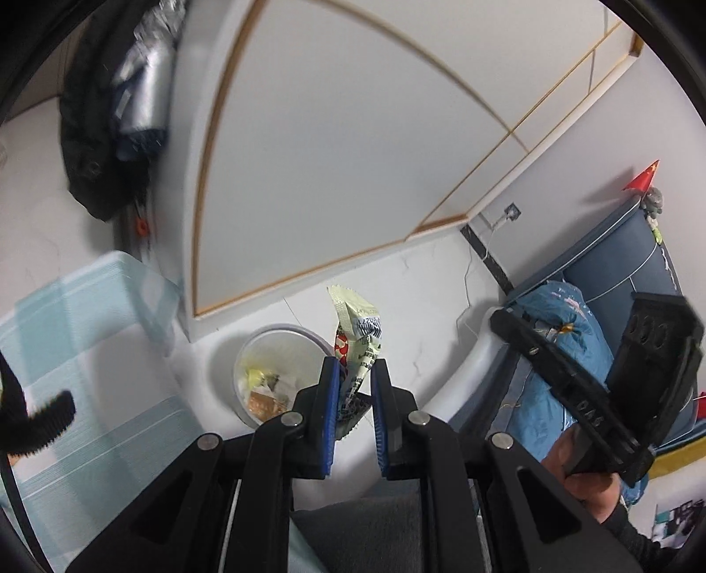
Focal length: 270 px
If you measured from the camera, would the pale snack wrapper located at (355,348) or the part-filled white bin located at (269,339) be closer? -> the pale snack wrapper
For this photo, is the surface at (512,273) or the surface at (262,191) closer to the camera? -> the surface at (262,191)
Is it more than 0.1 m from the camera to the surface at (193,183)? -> yep
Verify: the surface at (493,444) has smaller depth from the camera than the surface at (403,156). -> yep
